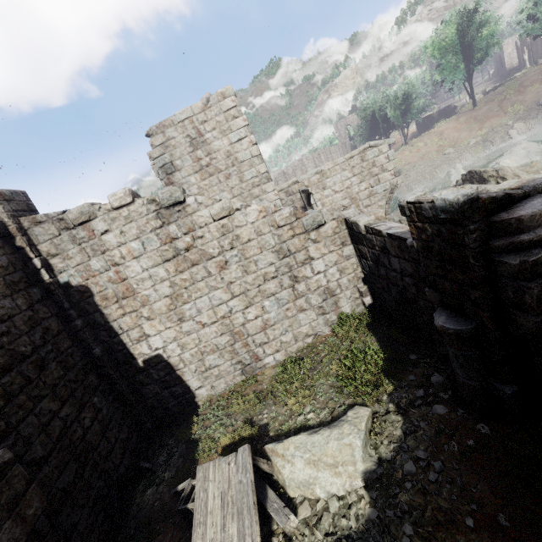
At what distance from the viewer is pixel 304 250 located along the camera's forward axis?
8.62m

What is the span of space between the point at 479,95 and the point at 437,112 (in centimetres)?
702

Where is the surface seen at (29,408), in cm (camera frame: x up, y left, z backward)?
(-294, 517, -579)

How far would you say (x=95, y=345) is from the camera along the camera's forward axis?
26.5ft

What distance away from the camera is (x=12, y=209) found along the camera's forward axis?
24.2 feet

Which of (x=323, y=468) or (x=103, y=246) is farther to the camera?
(x=103, y=246)

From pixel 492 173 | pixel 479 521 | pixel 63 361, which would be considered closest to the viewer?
pixel 479 521

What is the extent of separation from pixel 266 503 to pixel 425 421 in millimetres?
3309

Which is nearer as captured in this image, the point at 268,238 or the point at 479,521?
the point at 479,521

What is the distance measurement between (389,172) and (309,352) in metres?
9.83

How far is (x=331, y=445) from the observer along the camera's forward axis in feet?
17.1

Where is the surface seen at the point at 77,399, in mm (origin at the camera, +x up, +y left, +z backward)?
(-3325, 5015, -7023)

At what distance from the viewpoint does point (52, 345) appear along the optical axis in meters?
7.03

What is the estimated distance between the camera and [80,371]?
24.7ft

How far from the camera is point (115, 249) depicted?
25.8 ft

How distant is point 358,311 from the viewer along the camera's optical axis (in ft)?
30.7

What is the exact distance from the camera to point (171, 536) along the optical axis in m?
5.56

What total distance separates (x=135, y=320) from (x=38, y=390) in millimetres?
2716

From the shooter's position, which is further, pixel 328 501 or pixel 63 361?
pixel 63 361

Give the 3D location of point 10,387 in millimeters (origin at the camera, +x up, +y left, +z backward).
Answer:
(-2420, 5413, -5633)

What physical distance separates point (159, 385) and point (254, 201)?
333 inches

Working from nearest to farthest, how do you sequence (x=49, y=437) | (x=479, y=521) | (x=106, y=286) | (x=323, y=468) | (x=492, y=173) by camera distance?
(x=479, y=521) → (x=323, y=468) → (x=49, y=437) → (x=106, y=286) → (x=492, y=173)

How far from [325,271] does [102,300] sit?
22.7 feet
